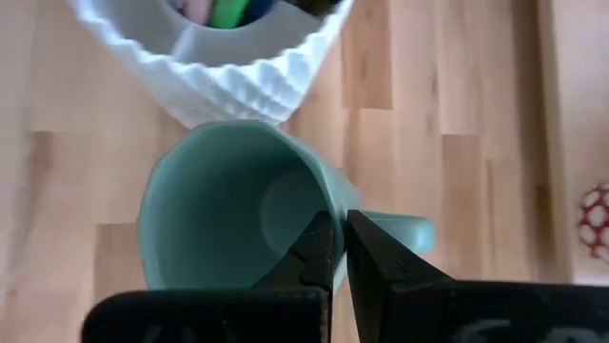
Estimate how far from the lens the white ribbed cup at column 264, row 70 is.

About 120 millimeters

